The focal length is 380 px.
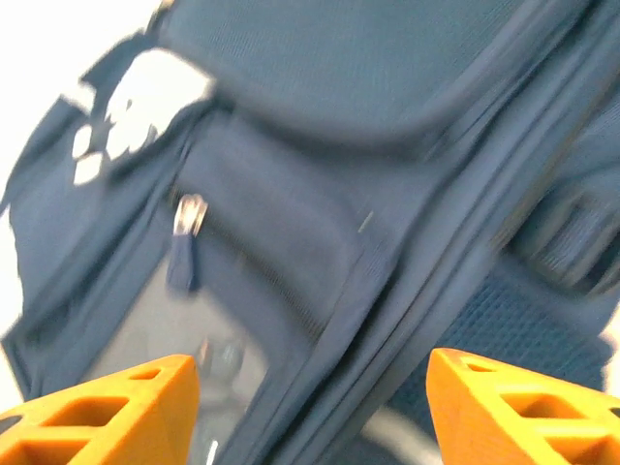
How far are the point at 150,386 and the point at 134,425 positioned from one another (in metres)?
0.011

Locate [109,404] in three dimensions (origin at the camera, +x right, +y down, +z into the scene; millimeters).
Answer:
(-38, 34, 72)

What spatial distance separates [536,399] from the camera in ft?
0.235

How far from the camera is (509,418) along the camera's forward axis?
6.1 centimetres

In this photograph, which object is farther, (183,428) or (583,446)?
(183,428)

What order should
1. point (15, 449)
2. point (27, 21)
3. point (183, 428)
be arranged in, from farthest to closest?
point (27, 21) > point (183, 428) > point (15, 449)

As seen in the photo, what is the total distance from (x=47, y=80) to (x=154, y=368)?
450 mm

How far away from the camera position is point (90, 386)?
0.242 ft

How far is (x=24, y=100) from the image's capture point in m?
0.391

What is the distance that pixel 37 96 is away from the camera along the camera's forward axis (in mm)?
400

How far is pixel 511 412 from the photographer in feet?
0.205

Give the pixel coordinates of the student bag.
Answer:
[387,145]

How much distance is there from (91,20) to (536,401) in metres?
0.536

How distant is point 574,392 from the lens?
2.66 inches

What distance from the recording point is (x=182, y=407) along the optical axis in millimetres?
85

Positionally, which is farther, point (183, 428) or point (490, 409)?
point (183, 428)

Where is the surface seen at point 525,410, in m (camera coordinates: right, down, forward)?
(0.043, 0.035, 0.073)
